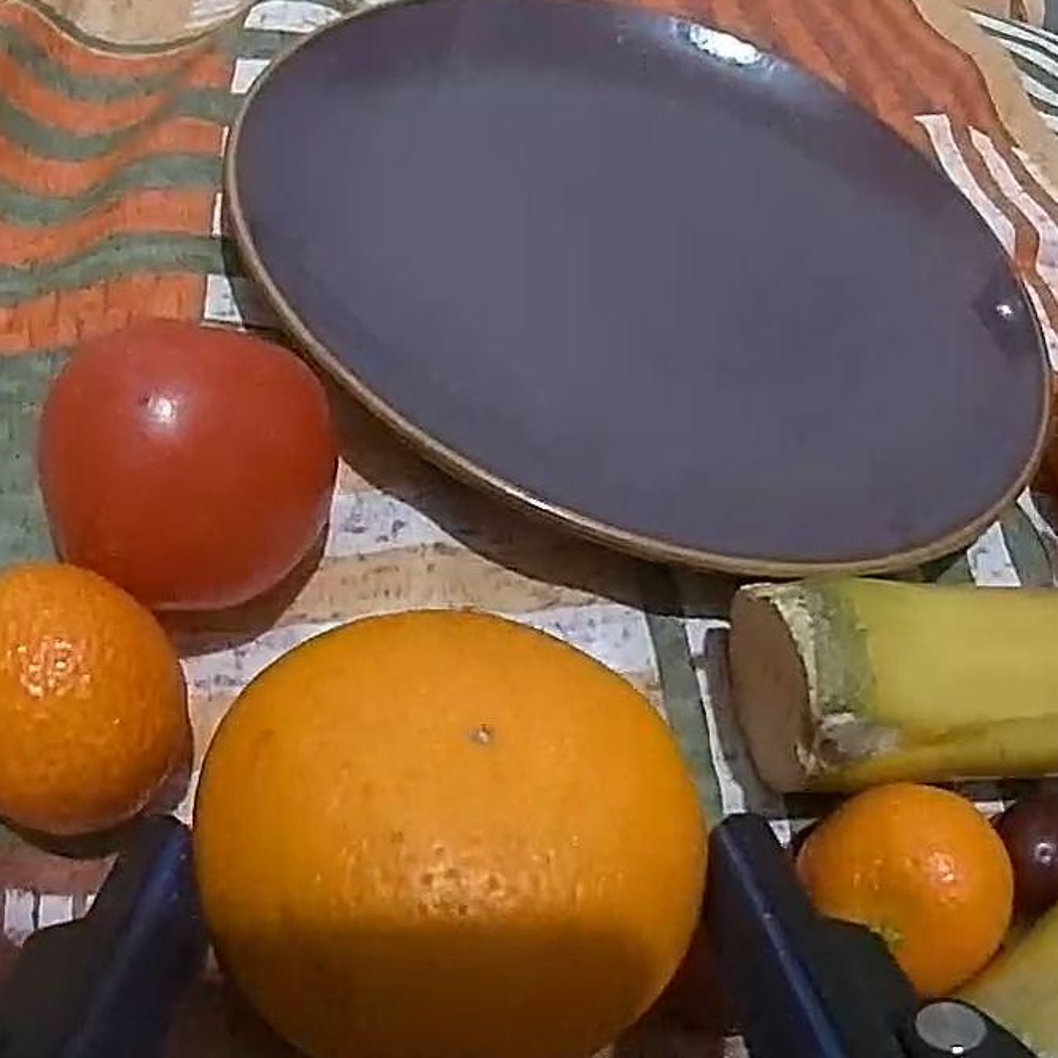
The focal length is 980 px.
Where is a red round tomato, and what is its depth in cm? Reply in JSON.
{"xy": [185, 443], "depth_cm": 12.9}
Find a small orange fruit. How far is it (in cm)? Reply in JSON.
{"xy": [901, 859], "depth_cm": 12.4}
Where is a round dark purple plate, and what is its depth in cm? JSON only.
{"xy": [610, 256], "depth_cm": 20.7}
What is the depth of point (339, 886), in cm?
9.4
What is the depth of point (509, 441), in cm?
16.1
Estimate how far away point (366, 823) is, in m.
0.10
